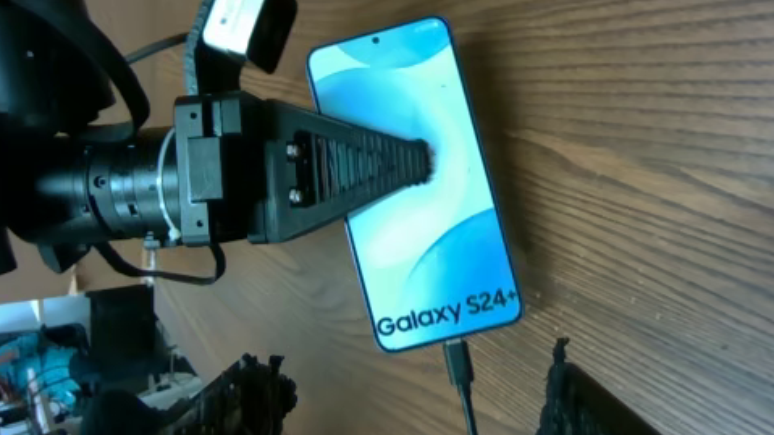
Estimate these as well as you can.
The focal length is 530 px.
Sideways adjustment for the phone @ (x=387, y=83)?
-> 16 millimetres to the left.
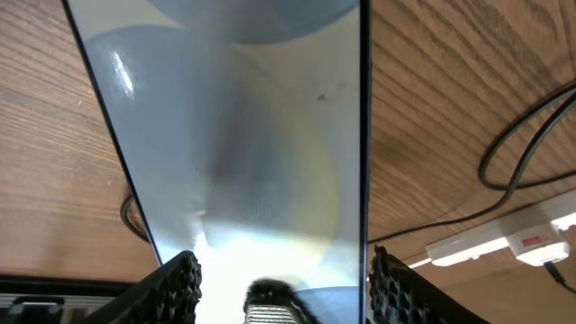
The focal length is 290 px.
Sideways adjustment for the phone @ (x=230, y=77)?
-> 12 millimetres to the left.
